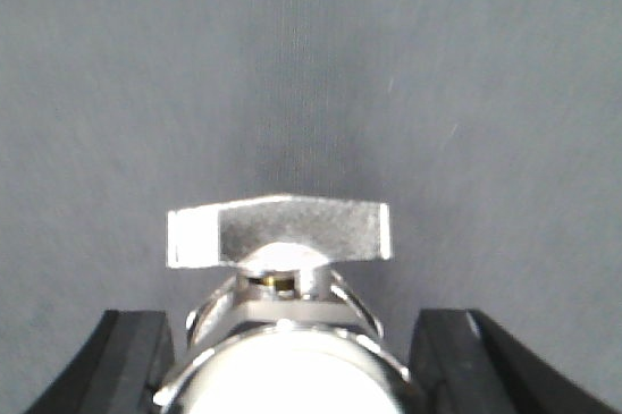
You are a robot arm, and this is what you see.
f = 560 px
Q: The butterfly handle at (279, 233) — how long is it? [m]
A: About 0.05 m.
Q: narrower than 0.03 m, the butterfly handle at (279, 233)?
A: Yep.
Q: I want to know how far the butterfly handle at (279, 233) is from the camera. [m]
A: About 0.11 m.
